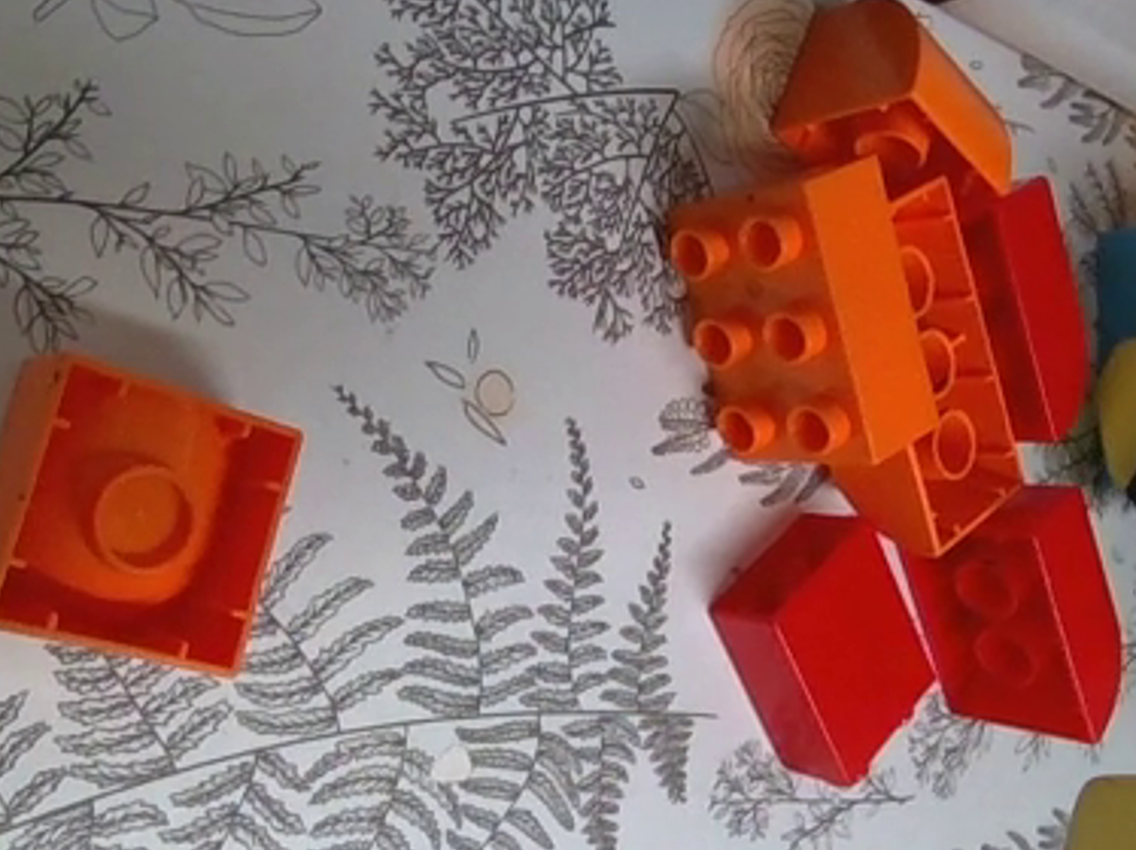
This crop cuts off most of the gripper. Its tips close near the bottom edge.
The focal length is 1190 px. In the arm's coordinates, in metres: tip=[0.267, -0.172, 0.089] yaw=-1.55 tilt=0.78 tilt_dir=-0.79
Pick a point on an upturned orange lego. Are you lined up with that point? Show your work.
Upturned orange lego: at (123, 517)
Going straight down, the gripper lands at: (143, 697)
Gap right in the image ≈ -0.008 m
Gap up in the image ≈ 0.024 m
Image right, in the arm's axes = (cos(yaw), sin(yaw)) = (cos(-1.55), sin(-1.55)) = (0.021, -1.000)
Image up, in the arm's axes = (-sin(yaw), cos(yaw)) = (1.000, 0.021)
Move = gap right × image right + gap up × image up = -0.008 × (0.021, -1.000) + 0.024 × (1.000, 0.021) = (0.024, 0.009) m
Target = tip + move = (0.267, -0.172) + (0.024, 0.009) = (0.291, -0.163) m
Length of the move = √(0.024² + 0.009²) = 0.026 m
Lined up (within 0.02 m)? 0.026 ≥ 0.02, so no
